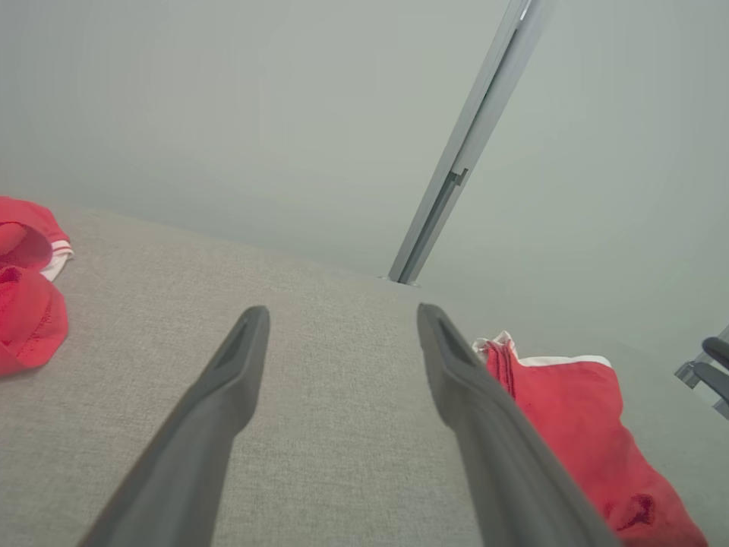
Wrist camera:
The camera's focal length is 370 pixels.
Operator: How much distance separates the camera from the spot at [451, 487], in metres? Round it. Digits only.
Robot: 0.23
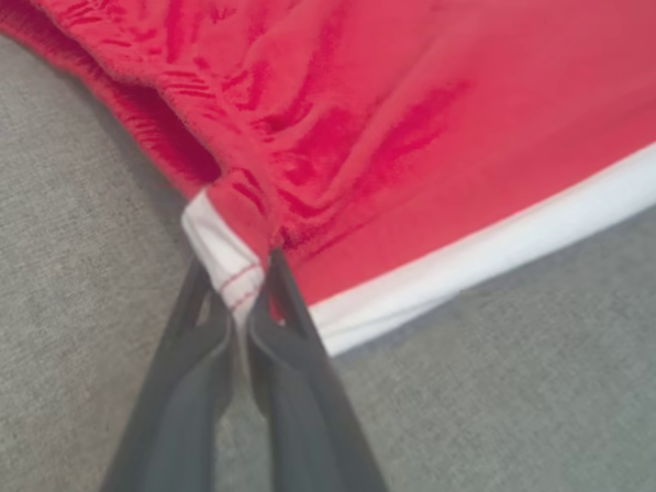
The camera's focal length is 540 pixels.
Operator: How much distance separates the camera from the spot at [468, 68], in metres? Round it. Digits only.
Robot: 0.20
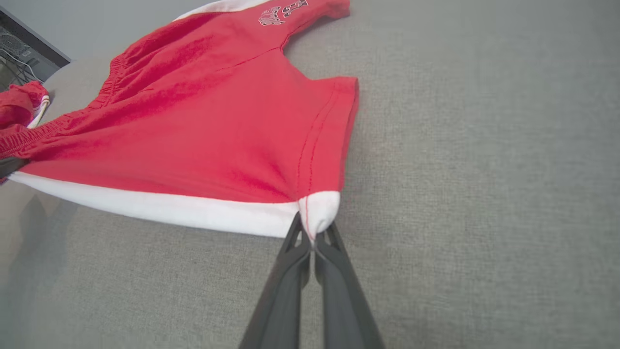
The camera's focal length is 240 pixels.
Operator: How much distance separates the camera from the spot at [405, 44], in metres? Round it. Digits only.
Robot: 0.22
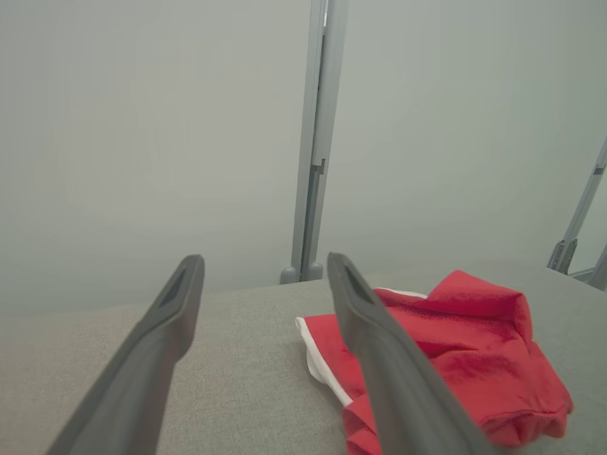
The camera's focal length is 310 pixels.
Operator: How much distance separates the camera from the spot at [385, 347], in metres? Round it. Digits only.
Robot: 0.07
